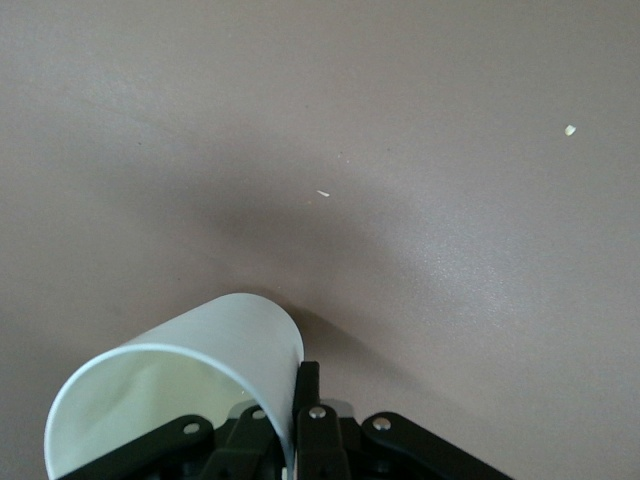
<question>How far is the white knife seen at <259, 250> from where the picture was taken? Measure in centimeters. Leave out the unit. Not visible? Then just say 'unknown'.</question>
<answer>unknown</answer>
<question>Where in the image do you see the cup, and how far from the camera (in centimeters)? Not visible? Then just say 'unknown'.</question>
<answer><180, 386>, 17.1 cm</answer>
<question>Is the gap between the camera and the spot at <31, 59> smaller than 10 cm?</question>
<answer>No</answer>
